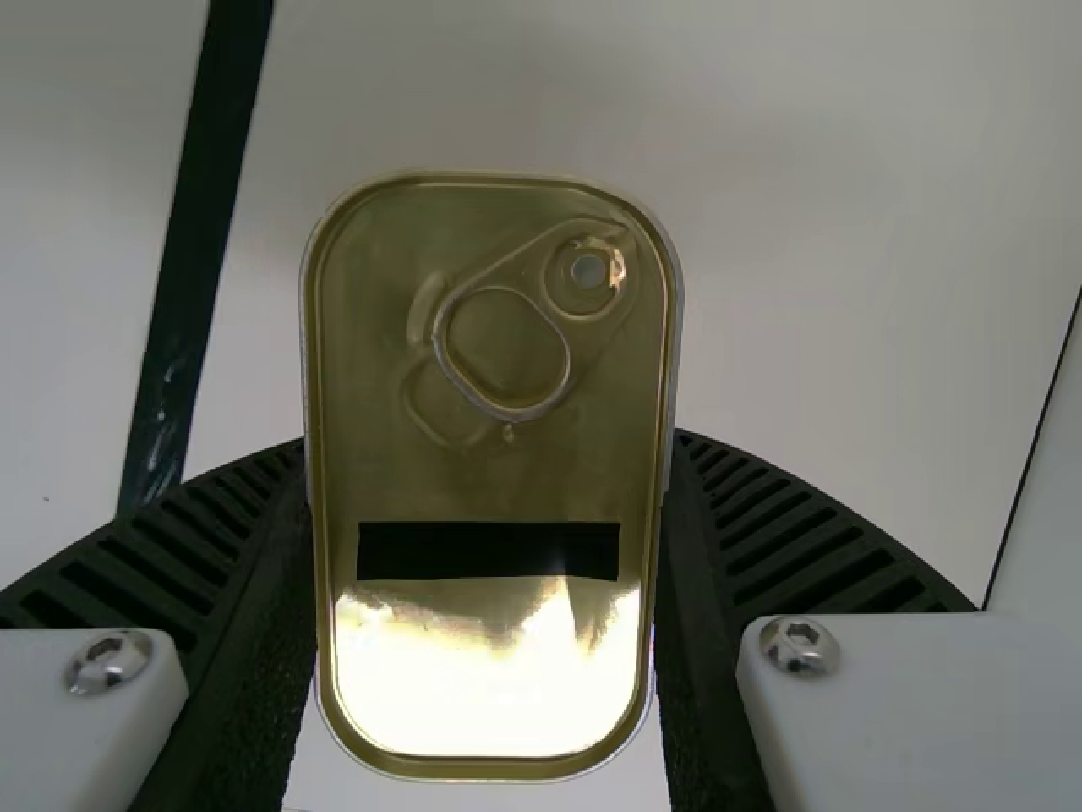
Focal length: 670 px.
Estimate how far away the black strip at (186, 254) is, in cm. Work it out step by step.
True size ≈ 1.7 cm
Edges: (164, 250), (220, 261)
Apparent size = √((220 - 164)² + (261 - 250)²) = 57 px
Distance from the camera = focal length × true size / apparent size = 670 × 1.7 / 57 = 20.0 cm
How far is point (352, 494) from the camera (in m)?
0.099
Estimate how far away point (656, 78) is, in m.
0.217
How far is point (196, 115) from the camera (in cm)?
20.0
